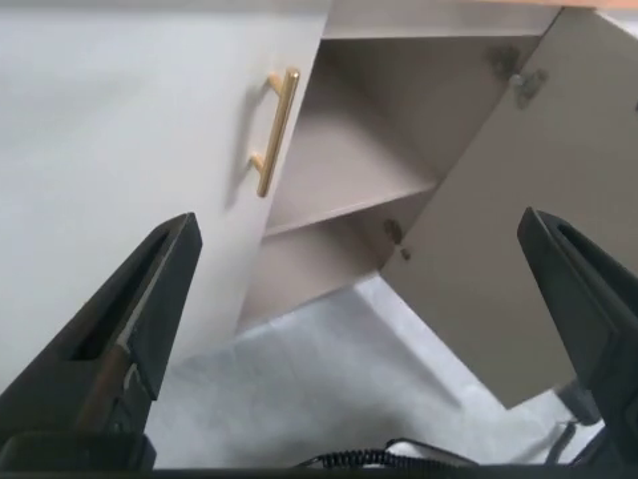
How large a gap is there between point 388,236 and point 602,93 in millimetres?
519

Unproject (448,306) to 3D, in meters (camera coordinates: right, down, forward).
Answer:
(0.294, 0.152, 0.973)

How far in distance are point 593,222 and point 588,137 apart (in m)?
0.140

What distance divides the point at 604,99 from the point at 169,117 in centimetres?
63.3

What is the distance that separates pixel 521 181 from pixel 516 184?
11mm

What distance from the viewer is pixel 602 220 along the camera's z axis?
693mm

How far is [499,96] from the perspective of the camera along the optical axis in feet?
2.468

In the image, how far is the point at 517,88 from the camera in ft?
2.396

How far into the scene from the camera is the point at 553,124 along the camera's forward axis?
70.6cm

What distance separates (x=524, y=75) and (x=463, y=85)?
0.348 ft

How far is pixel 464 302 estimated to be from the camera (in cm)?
94.0

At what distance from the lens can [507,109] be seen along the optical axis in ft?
2.468

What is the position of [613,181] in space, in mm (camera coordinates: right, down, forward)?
(464, -91, 668)

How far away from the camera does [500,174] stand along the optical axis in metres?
0.793

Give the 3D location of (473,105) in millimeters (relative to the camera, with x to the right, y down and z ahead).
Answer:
(283, -243, 785)

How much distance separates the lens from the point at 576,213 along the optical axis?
71.5 centimetres

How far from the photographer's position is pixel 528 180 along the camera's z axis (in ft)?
2.495
